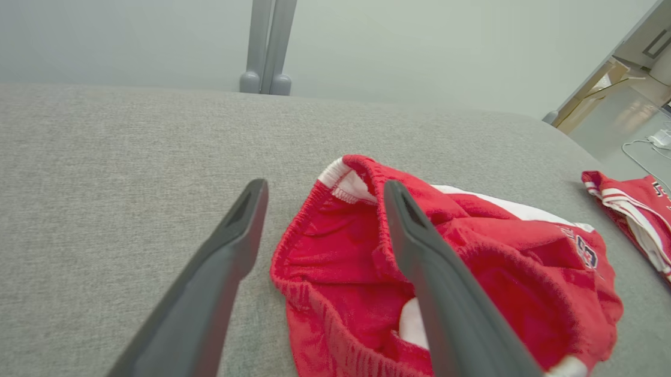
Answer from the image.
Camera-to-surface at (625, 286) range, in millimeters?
293 mm
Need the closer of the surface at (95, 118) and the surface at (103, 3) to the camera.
the surface at (95, 118)
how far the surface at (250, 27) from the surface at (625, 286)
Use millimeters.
626 mm
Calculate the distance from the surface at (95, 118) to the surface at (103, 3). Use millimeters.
342 mm
